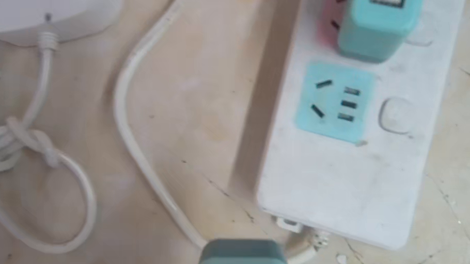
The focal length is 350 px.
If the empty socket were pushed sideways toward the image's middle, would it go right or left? left
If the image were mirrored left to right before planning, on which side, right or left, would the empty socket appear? left
